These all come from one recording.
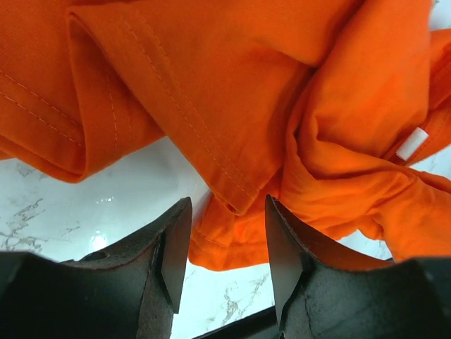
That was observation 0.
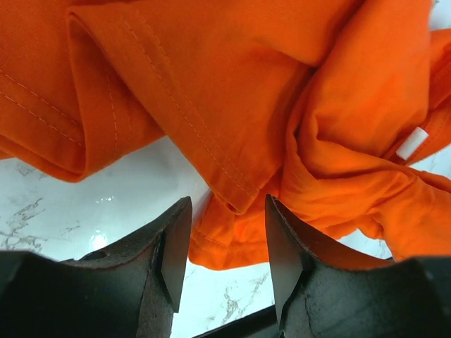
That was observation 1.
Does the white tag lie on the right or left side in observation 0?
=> right
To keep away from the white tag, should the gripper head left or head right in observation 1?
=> left
